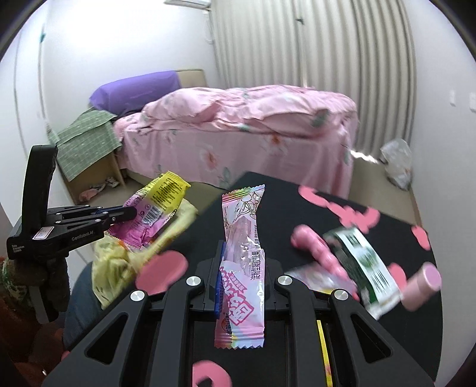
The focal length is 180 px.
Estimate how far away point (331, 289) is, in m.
0.194
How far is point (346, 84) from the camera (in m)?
1.516
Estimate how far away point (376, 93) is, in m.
1.333
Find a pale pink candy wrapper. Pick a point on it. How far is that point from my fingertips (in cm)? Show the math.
Where the fingertips would meet: at (239, 251), depth ~ 12.9 cm
Pale pink candy wrapper: at (242, 235), depth ~ 10.6 cm
Forward = object depth - fingertip depth = 10.6 - 12.9 = -2.3 cm
Right of the fingertips ~ 0.1 cm
Down from the fingertips ~ -1.7 cm
Straight-line distance = sqrt(forward**2 + right**2 + down**2) = sqrt((-2.3)**2 + 0.1**2 + (-1.7)**2) = 2.9 cm
